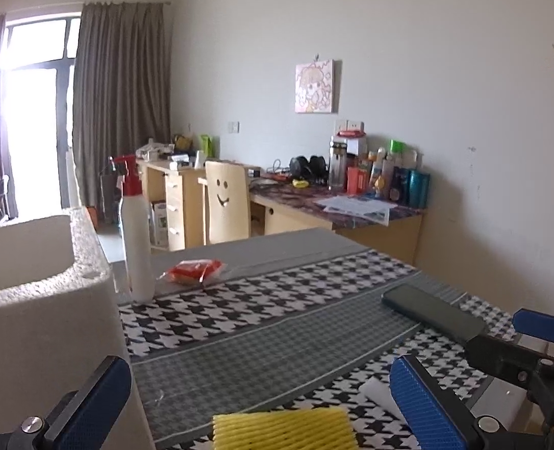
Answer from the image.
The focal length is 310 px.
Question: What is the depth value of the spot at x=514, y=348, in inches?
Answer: 4.3 inches

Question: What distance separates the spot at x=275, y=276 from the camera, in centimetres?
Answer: 50.6 centimetres

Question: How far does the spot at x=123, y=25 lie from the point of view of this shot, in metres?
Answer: 2.898 metres

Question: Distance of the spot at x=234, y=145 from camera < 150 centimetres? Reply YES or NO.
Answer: NO

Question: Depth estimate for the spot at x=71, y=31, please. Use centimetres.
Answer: 263.9 centimetres

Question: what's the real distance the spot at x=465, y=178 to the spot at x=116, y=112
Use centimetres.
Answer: 353.8 centimetres

